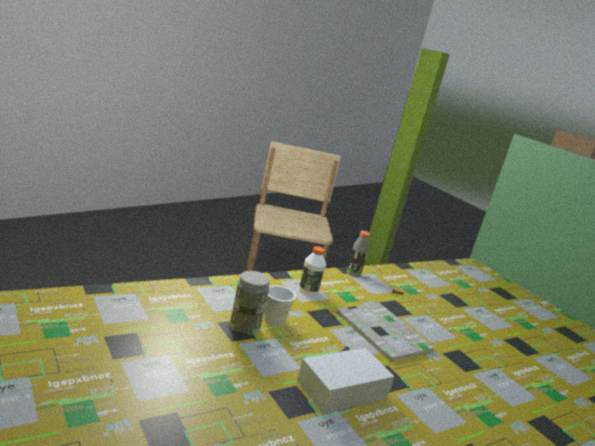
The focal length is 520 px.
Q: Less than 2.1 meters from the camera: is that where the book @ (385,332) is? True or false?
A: true
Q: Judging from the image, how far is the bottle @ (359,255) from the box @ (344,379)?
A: 0.65 meters
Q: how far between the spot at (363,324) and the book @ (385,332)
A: 0.06 meters
